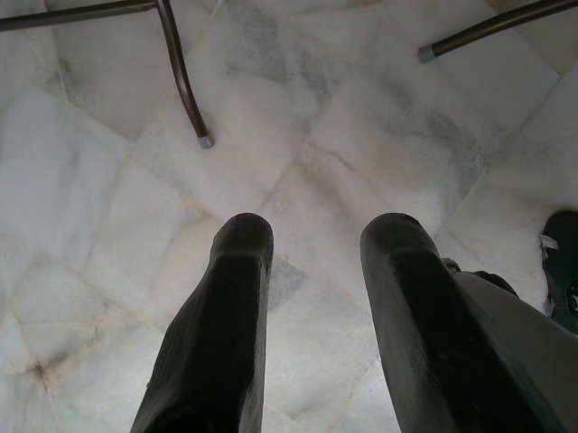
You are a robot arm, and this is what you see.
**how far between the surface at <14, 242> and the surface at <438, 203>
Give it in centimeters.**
79.9

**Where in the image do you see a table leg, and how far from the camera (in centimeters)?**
<184, 86>, 57.4 centimetres

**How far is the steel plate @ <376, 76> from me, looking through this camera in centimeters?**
Steel plate not found.

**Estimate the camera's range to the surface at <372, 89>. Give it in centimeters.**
62.1

